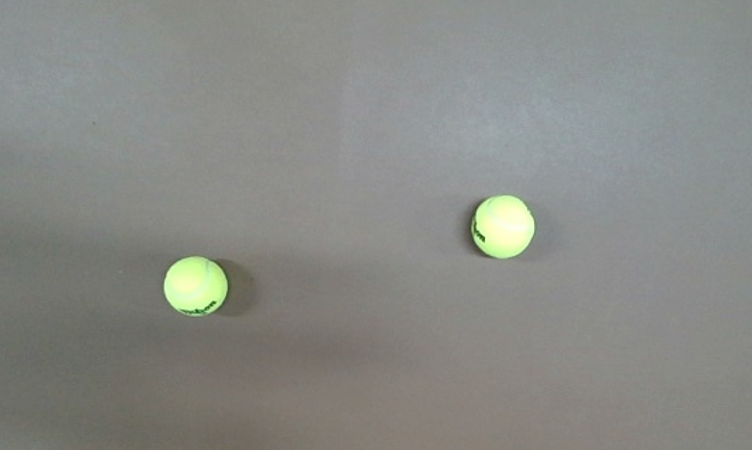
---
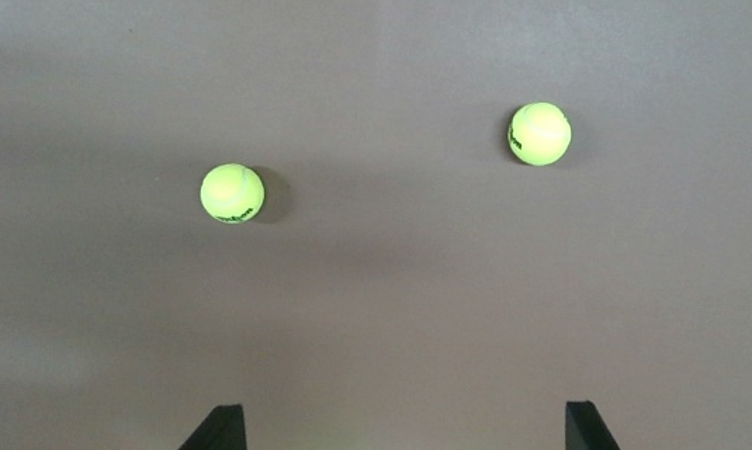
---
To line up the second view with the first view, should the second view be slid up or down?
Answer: down
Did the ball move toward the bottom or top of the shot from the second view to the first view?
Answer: bottom
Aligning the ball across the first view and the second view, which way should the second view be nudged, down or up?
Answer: down
